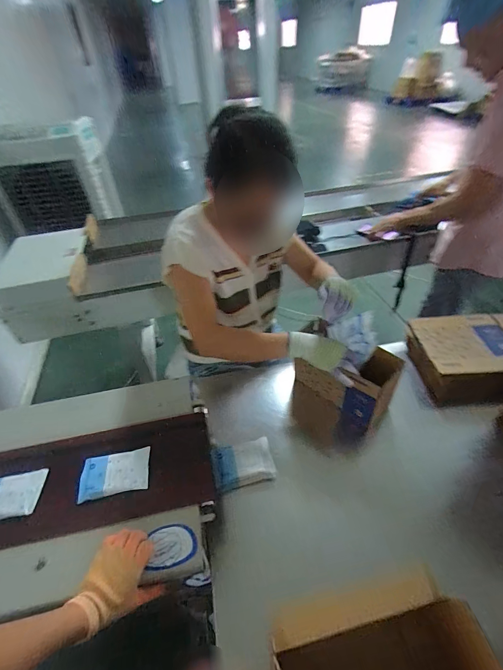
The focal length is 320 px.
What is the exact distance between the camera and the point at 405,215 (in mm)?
1163

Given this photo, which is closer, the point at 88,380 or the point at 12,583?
the point at 12,583

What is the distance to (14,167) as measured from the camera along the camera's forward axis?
1627 millimetres

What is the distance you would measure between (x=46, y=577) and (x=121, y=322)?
36.18 inches

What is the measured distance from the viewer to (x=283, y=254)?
0.906 m

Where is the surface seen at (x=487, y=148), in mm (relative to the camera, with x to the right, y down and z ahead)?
(653, -516, 884)

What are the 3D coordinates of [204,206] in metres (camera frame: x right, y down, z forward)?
(-0.117, -0.317, 0.786)

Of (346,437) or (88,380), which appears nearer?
(346,437)

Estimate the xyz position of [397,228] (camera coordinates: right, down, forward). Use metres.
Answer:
(0.546, -0.399, 1.189)

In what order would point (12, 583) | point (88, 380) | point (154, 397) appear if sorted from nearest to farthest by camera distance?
point (12, 583), point (154, 397), point (88, 380)

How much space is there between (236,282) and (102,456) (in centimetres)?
52.0

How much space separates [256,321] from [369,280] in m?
0.712

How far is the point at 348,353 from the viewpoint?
0.699 metres

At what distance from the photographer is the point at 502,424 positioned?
2.547 feet

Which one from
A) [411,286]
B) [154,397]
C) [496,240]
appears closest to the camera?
[154,397]

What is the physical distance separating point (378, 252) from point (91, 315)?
1.154 metres

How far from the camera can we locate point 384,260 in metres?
1.335

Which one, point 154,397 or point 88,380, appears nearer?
point 154,397

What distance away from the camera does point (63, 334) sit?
49.47 inches

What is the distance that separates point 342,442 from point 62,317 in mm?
1084

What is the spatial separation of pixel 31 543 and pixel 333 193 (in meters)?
1.735

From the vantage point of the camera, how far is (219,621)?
25.12 inches

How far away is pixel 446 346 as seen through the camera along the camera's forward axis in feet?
2.732
